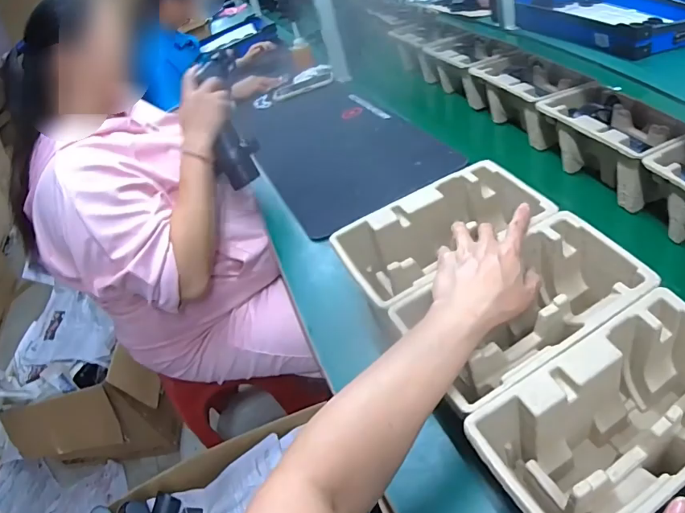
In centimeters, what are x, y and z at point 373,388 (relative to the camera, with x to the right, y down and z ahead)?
(2.0, 9.3, 34.5)

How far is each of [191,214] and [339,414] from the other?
51.9cm

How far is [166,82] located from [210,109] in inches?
24.70

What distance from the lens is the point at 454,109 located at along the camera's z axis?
106.2cm

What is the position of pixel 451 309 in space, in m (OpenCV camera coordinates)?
(0.088, 0.043, 0.394)

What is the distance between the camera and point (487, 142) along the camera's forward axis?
0.97 m

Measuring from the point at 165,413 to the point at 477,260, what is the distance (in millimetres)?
1416

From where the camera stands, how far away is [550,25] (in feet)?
3.92

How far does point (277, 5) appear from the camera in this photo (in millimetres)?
2729

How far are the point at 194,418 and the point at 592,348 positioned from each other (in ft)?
3.33

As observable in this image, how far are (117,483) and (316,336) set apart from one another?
1295 mm

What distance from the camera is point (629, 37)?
3.211 ft

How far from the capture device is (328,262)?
2.388ft

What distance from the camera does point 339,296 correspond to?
67.1 centimetres

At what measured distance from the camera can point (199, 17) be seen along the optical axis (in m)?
1.46

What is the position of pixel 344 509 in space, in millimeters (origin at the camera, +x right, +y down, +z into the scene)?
(-7, 165, 300)

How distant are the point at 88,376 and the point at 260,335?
0.93 m

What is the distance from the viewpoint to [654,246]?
577 millimetres
